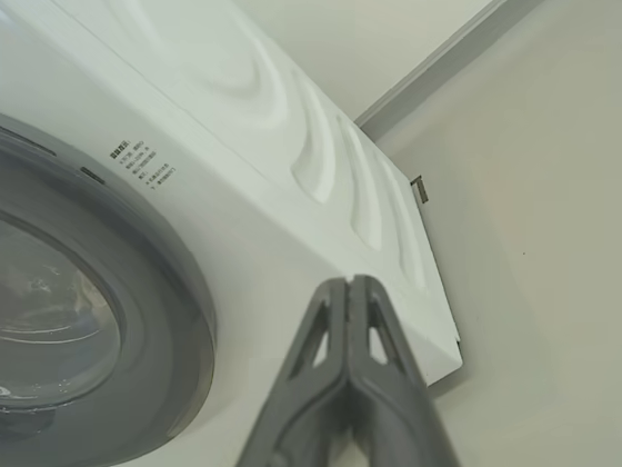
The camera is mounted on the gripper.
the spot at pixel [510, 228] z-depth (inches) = 29.5
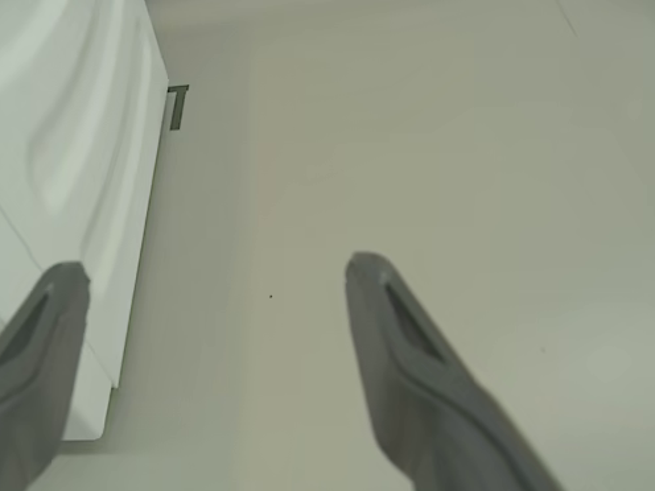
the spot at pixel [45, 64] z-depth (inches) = 15.4
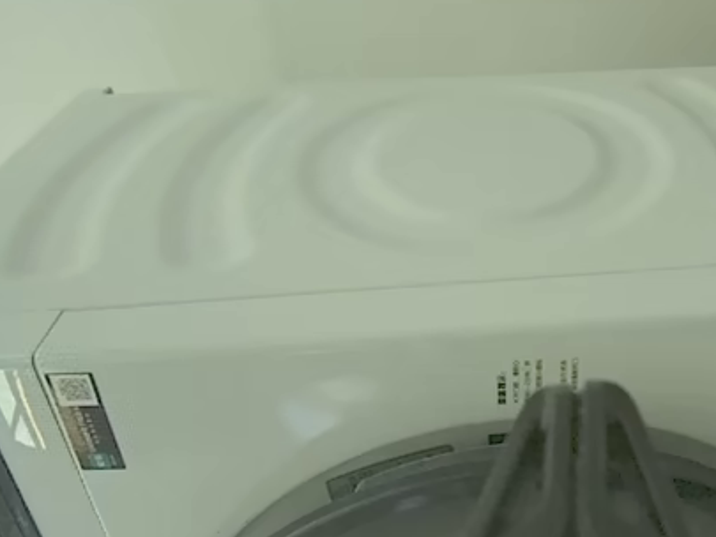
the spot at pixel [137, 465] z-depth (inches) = 17.3
